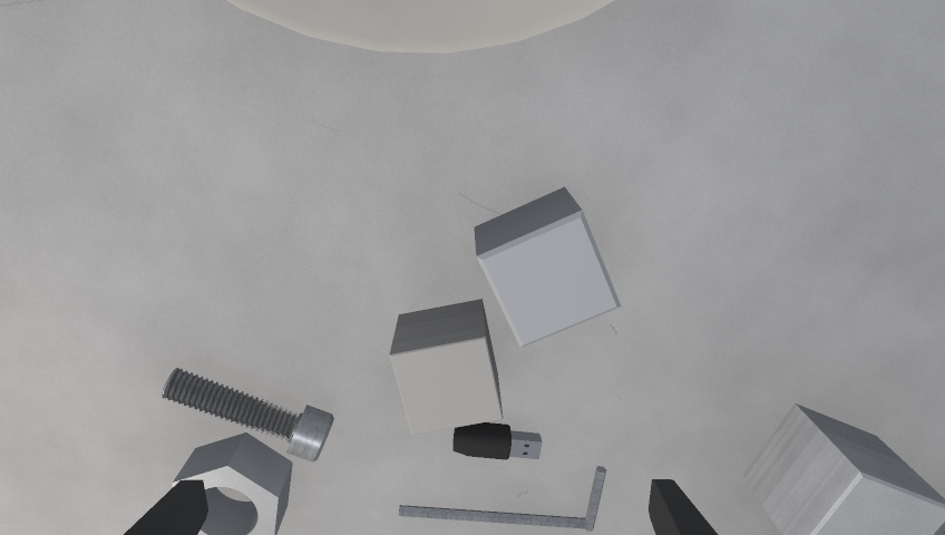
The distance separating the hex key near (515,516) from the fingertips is 0.131 m.
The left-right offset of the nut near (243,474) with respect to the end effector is 0.074 m left.
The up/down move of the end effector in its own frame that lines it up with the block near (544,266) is 0.033 m up.
